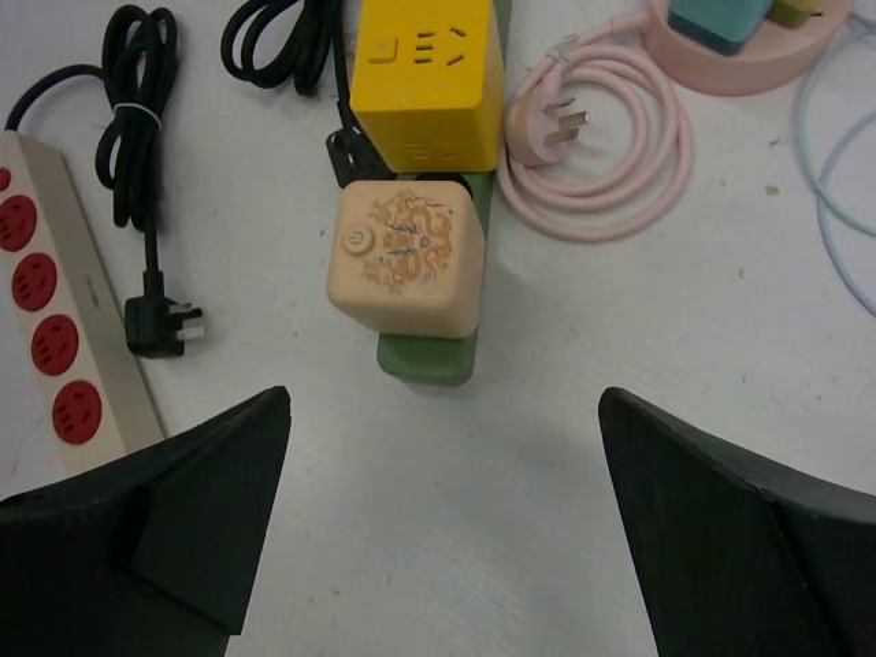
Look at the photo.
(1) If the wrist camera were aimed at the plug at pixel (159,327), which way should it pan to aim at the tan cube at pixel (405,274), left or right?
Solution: right
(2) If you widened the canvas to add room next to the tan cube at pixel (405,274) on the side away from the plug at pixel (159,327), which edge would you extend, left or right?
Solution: right
